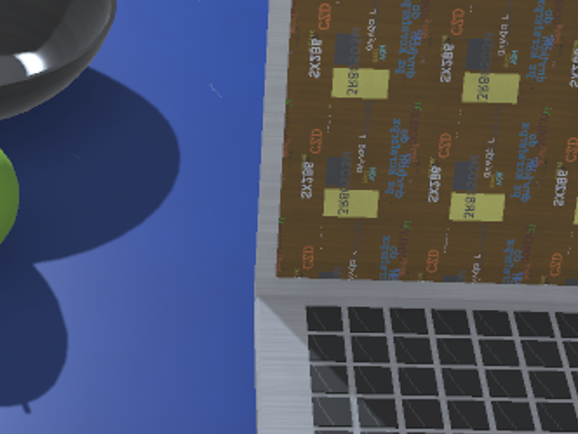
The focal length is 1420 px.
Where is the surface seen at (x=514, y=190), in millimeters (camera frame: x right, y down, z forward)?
(100, -12, 636)

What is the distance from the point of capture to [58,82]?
732 millimetres

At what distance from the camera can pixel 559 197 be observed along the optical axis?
2.095ft

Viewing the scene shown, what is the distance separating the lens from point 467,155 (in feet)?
2.060

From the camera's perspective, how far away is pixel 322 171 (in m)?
0.628

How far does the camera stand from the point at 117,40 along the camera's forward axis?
0.840 metres

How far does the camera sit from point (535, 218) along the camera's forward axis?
0.642 metres

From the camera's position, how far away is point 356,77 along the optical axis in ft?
2.000

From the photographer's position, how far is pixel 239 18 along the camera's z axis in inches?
34.27

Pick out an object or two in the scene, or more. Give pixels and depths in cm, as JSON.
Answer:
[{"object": "laptop", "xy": [542, 227], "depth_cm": 64.4}]
